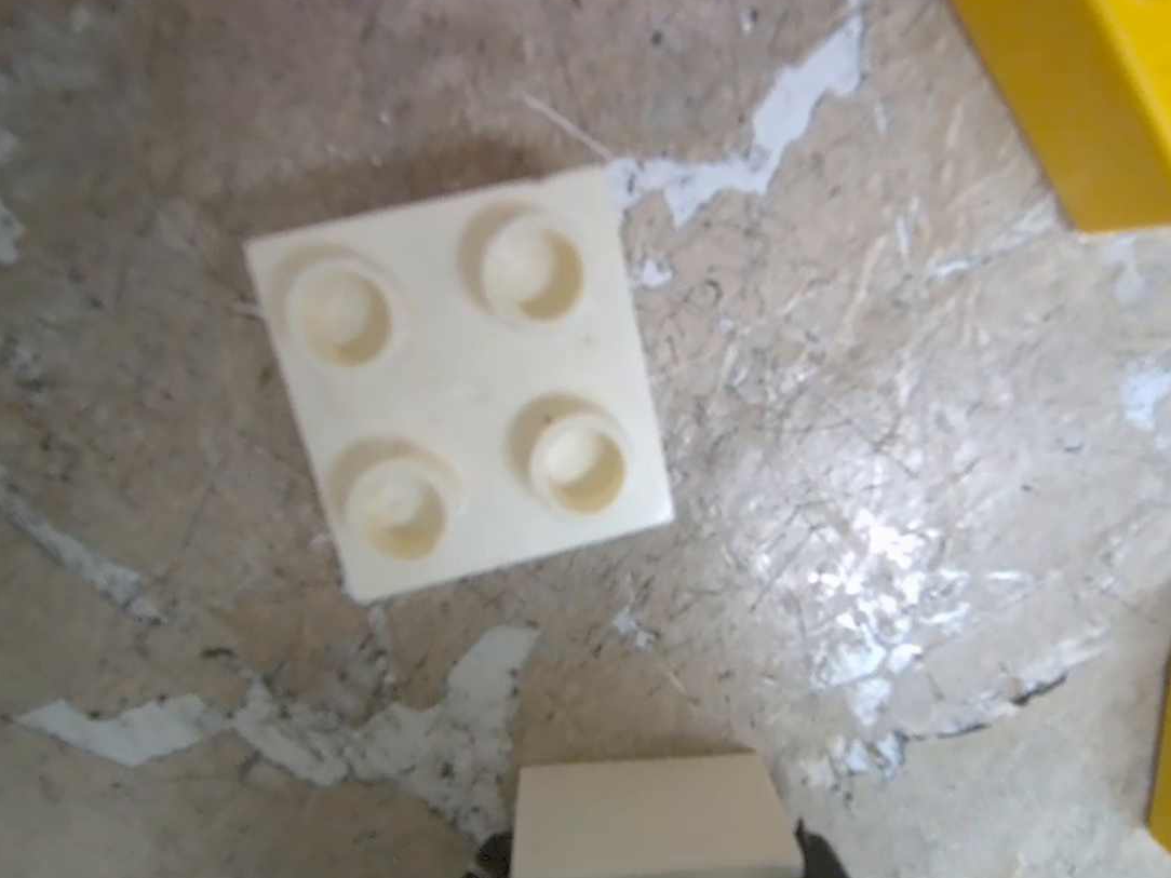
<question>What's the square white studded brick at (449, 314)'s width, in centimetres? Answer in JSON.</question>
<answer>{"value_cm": 3.1}</answer>
